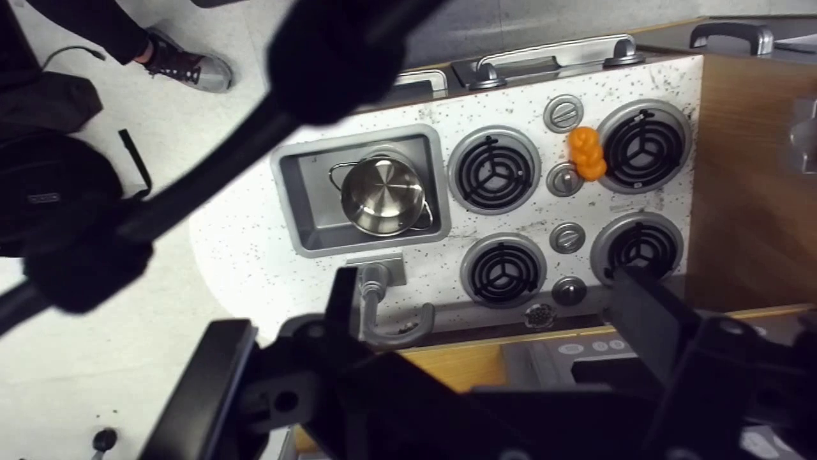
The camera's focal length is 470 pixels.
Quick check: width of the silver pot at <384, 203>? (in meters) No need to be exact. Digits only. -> 0.13
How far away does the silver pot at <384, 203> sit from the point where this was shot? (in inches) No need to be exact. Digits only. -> 29
